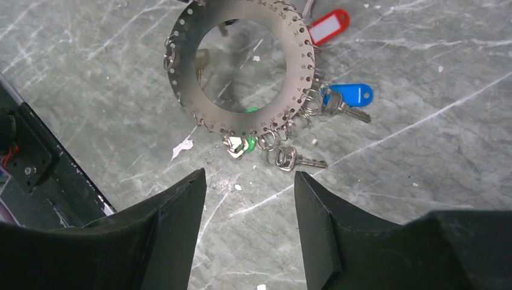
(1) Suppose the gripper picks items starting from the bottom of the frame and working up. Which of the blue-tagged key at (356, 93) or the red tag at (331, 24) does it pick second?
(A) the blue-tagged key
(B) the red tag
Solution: (B) the red tag
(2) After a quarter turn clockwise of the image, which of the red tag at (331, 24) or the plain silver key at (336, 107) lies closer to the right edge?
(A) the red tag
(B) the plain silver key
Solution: (A) the red tag
